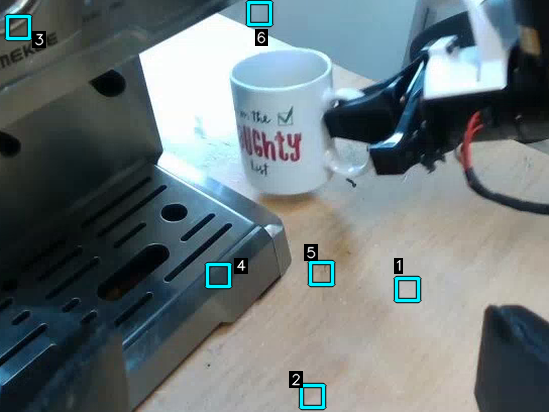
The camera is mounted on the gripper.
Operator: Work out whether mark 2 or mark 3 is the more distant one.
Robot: Mark 2 is deeper.
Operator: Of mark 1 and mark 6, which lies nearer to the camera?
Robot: Mark 1 is the nearer one.
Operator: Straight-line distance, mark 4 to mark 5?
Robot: roughly 10.8 cm
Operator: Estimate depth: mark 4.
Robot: It's 39.9 cm away.
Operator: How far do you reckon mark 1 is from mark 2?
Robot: Best guess: 12.2 cm.
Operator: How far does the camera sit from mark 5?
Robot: I'd estimate 47.8 cm.
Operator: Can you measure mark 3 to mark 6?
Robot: They're about 132.6 cm apart.
